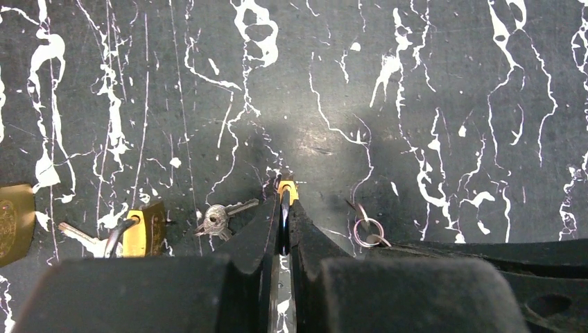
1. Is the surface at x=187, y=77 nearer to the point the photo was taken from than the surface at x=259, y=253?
No.
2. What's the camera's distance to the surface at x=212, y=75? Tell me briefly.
The distance from the camera to the surface at x=212, y=75 is 18.7 centimetres.
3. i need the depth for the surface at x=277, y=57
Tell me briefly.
The distance from the camera to the surface at x=277, y=57 is 18.9 centimetres.
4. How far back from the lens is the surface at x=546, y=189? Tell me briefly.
The surface at x=546, y=189 has a depth from the camera of 20.5 centimetres.
